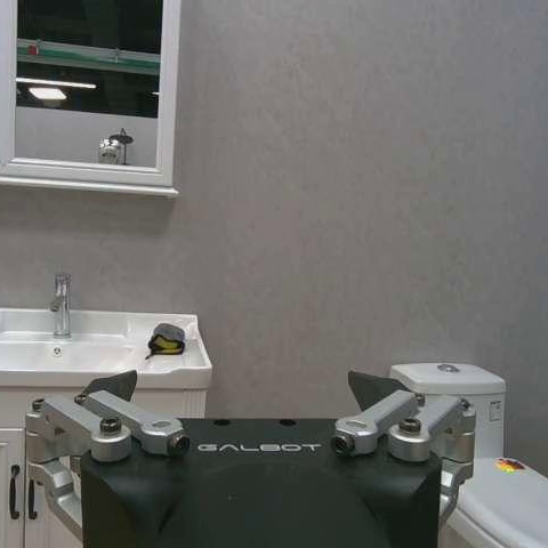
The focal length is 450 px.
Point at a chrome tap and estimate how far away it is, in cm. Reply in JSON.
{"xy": [61, 303], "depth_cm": 128.8}
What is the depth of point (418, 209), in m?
1.48
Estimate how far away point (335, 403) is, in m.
1.53
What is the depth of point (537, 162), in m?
1.51
